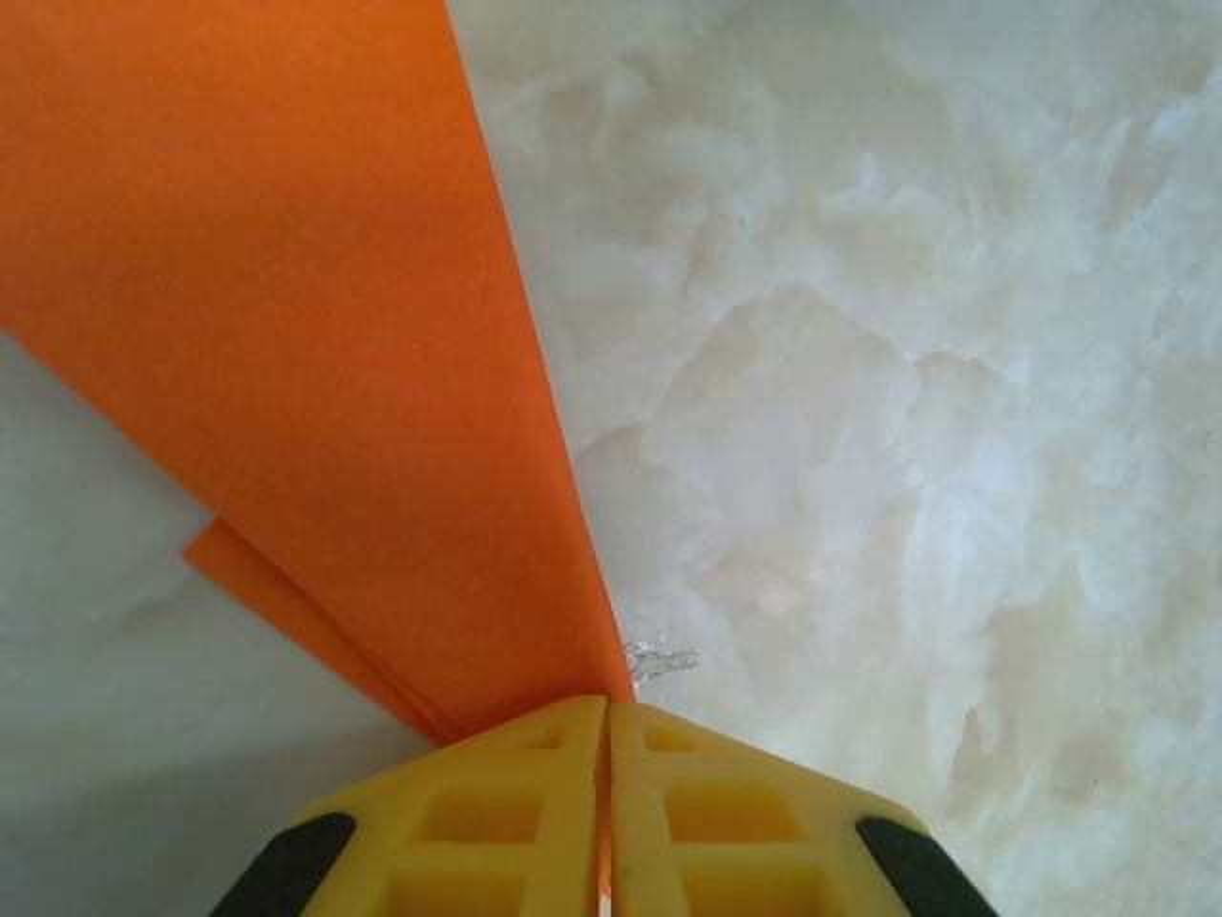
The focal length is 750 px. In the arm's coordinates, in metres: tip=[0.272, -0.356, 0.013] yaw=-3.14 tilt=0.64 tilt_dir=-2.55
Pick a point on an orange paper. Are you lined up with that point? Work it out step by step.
Orange paper: at (256, 253)
Spot straight below the gripper: (597, 733)
Gap right in the image ≈ -0.037 m
Gap up in the image ≈ 0.056 m
Image right, in the arm's axes = (cos(yaw), sin(yaw)) = (cos(-3.14), sin(-3.14)) = (-1.000, -0.002)
Image up, in the arm's axes = (-sin(yaw), cos(yaw)) = (0.002, -1.000)
Move = gap right × image right + gap up × image up = -0.037 × (-1.000, -0.002) + 0.056 × (0.002, -1.000) = (0.037, -0.056) m
New position = tip + move = (0.272, -0.356) + (0.037, -0.056) = (0.309, -0.412) m
Distance to move = √(0.037² + (-0.056)²) = 0.067 m
Lined up (within 0.02 m)? 0.067 ≥ 0.02, so no
